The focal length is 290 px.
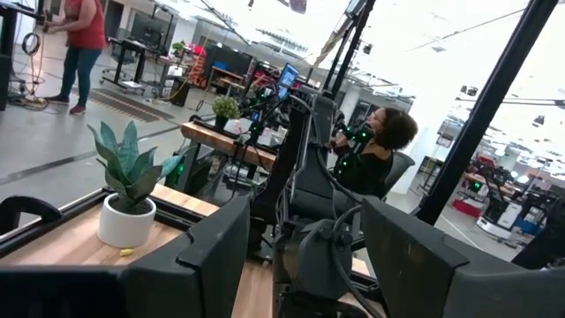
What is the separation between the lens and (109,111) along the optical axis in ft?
13.560

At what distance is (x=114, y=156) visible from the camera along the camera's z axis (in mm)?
533

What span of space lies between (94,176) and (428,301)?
9.578ft

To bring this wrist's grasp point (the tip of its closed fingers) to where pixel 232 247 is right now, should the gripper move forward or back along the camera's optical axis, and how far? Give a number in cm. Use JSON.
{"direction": "back", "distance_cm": 3.2}

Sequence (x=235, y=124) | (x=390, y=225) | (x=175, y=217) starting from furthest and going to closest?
(x=235, y=124), (x=175, y=217), (x=390, y=225)

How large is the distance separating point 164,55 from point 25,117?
2.602 meters

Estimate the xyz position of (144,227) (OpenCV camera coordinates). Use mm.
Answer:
(-291, 137, 592)

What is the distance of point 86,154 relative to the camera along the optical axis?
276.5 cm

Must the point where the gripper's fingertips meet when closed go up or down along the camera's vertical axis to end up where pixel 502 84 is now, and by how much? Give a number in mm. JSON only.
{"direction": "up", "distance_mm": 180}

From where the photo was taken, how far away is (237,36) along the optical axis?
16.413 ft

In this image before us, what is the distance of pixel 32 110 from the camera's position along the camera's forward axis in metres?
3.228

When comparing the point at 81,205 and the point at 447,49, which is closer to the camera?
the point at 81,205

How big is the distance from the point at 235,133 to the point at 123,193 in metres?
1.378

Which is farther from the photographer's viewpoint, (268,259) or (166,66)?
(166,66)

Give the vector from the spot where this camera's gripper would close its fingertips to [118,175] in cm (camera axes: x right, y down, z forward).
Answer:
(-32.7, 0.8, 43.3)

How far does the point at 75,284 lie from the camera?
3.4 cm

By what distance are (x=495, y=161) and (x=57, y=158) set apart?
5825 mm

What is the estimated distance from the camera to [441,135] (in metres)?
4.646

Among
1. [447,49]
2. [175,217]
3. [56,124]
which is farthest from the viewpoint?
[447,49]

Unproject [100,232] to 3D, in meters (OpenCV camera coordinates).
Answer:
(-0.377, 0.146, 0.580)

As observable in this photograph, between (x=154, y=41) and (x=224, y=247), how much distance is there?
5.870 metres

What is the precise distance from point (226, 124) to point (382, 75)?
371.8 cm

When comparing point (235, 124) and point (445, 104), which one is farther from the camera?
point (445, 104)

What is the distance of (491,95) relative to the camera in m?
0.599

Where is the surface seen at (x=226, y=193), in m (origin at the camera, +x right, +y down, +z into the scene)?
(-0.563, 0.316, 2.785)

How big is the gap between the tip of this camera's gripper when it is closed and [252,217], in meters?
0.614

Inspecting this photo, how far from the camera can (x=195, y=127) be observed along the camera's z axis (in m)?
1.783
